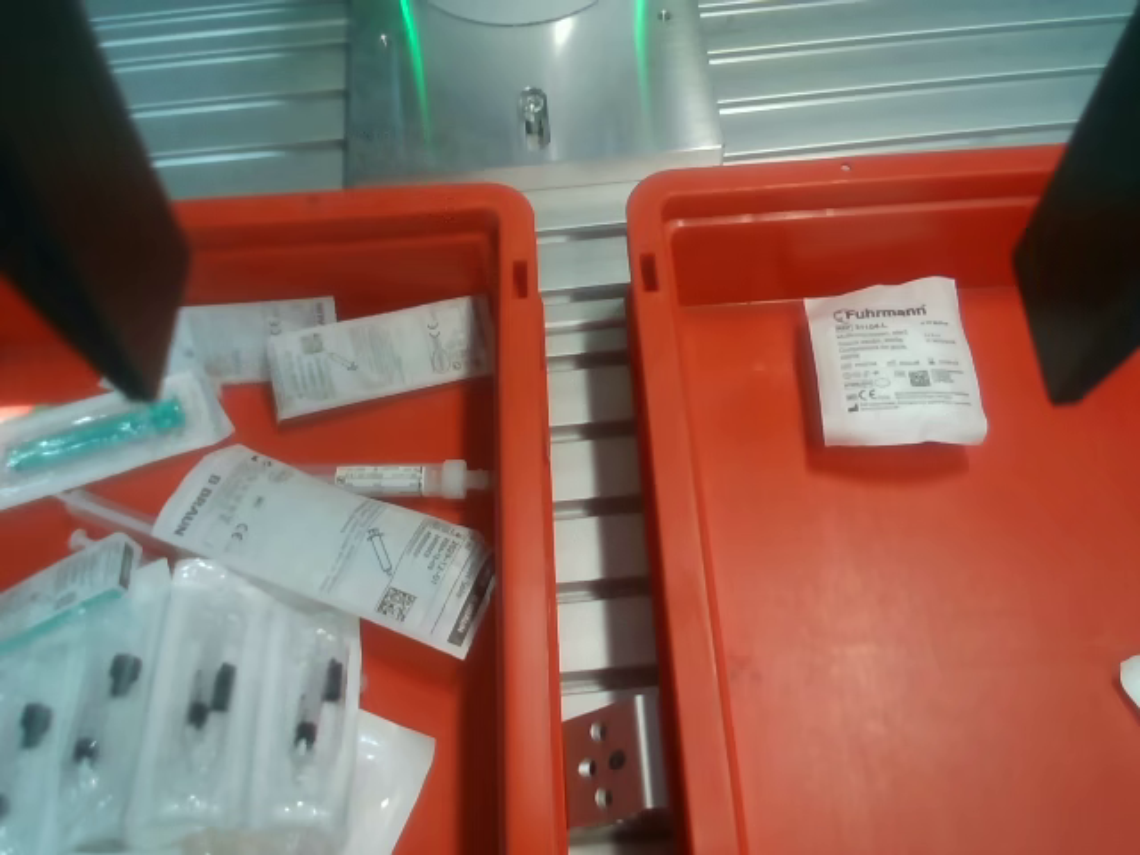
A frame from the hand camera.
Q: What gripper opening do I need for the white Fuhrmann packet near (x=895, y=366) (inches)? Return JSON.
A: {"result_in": 2.7}
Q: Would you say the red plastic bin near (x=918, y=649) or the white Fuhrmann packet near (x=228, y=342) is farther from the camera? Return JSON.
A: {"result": "white Fuhrmann packet"}
